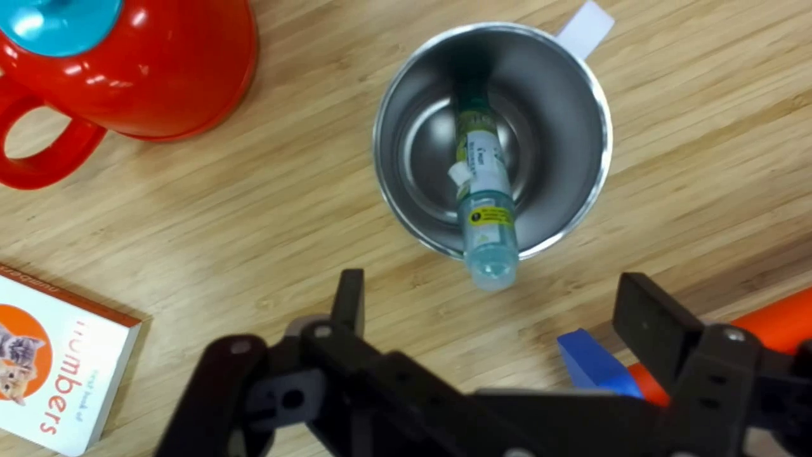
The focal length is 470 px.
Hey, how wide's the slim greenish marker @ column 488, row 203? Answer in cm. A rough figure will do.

2 cm

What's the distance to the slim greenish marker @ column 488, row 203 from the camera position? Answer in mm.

164 mm

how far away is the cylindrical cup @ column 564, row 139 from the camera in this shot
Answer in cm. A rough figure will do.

20 cm

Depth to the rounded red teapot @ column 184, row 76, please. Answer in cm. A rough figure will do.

21 cm

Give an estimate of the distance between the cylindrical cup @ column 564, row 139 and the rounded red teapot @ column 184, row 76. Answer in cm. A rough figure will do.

17 cm

